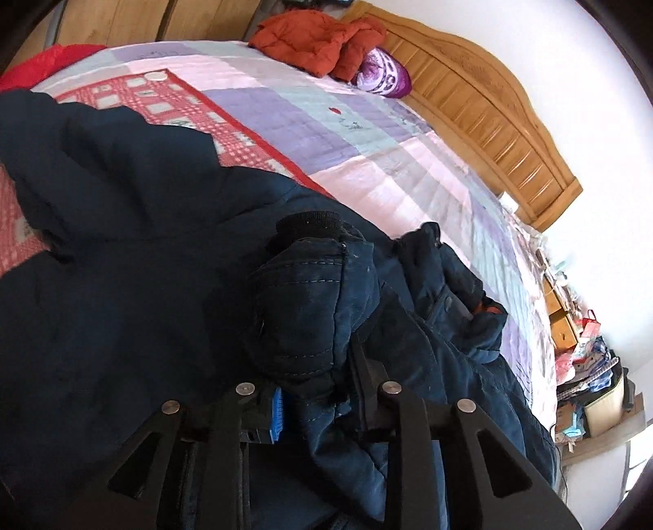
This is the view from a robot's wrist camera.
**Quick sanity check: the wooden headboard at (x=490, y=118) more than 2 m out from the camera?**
No.

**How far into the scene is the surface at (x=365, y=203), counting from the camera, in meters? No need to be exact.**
0.38 m.

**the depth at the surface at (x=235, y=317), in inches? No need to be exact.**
6 in.

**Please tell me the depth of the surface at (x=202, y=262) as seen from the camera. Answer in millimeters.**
159 mm.

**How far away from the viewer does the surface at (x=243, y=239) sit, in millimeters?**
184 mm.

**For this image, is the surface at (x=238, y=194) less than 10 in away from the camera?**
Yes.

